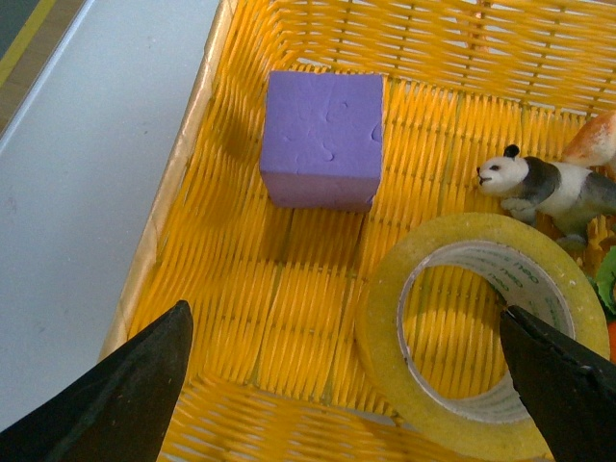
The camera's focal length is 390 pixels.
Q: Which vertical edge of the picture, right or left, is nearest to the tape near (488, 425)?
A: right
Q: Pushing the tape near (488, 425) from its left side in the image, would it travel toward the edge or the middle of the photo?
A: the edge
